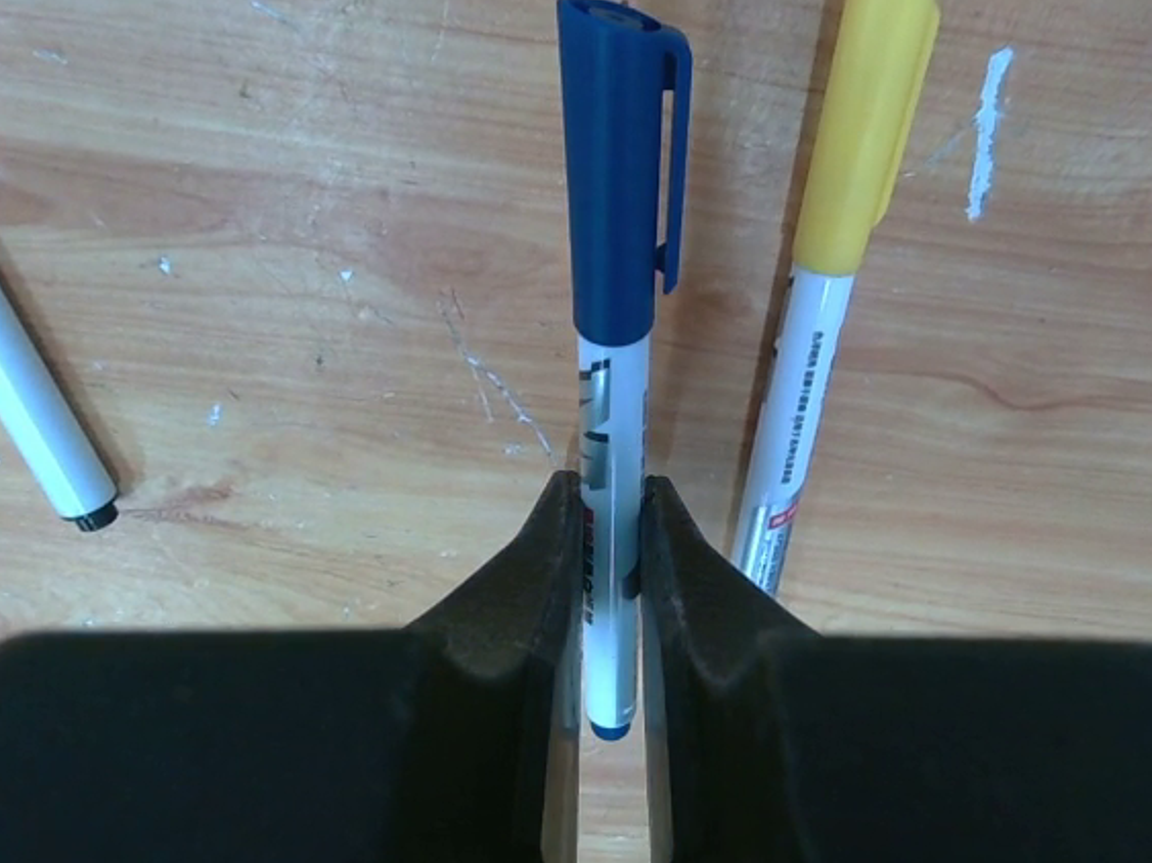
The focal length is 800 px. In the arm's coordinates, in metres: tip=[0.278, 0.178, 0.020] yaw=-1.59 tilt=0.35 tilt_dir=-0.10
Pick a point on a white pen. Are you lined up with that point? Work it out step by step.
White pen: at (11, 373)
Where the gripper would land: (588, 473)
Offset right in the image ≈ -0.096 m
Offset up in the image ≈ 0.028 m
Image right, in the arm's axes = (cos(yaw), sin(yaw)) = (cos(-1.59), sin(-1.59)) = (-0.019, -1.000)
Image up, in the arm's axes = (-sin(yaw), cos(yaw)) = (1.000, -0.019)
Move = offset right × image right + offset up × image up = -0.096 × (-0.019, -1.000) + 0.028 × (1.000, -0.019) = (0.030, 0.095) m
Goal = tip + move = (0.278, 0.178) + (0.030, 0.095) = (0.308, 0.273) m
Distance to move = √(0.030² + 0.095²) = 0.100 m
Lined up (within 0.02 m)? 0.100 ≥ 0.02, so no
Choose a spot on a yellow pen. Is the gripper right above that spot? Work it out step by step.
Yellow pen: at (889, 15)
Where the gripper would land: (588, 473)
Offset right in the image ≈ 0.041 m
Offset up in the image ≈ 0.082 m
Image right, in the arm's axes = (cos(yaw), sin(yaw)) = (cos(-1.59), sin(-1.59)) = (-0.019, -1.000)
Image up, in the arm's axes = (-sin(yaw), cos(yaw)) = (1.000, -0.019)
Move = offset right × image right + offset up × image up = 0.041 × (-0.019, -1.000) + 0.082 × (1.000, -0.019) = (0.081, -0.043) m
Goal = tip + move = (0.278, 0.178) + (0.081, -0.043) = (0.359, 0.135) m
Distance to move = √(0.081² + (-0.043)²) = 0.092 m
Lined up (within 0.02 m)? 0.092 ≥ 0.02, so no
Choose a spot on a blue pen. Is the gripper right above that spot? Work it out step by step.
Blue pen: at (621, 60)
Where the gripper would land: (588, 473)
Offset right in the image ≈ 0.005 m
Offset up in the image ≈ 0.079 m
Image right, in the arm's axes = (cos(yaw), sin(yaw)) = (cos(-1.59), sin(-1.59)) = (-0.019, -1.000)
Image up, in the arm's axes = (-sin(yaw), cos(yaw)) = (1.000, -0.019)
Move = offset right × image right + offset up × image up = 0.005 × (-0.019, -1.000) + 0.079 × (1.000, -0.019) = (0.079, -0.007) m
Goal = tip + move = (0.278, 0.178) + (0.079, -0.007) = (0.357, 0.171) m
Distance to move = √(0.079² + (-0.007)²) = 0.079 m
Lined up (within 0.02 m)? 0.079 ≥ 0.02, so no
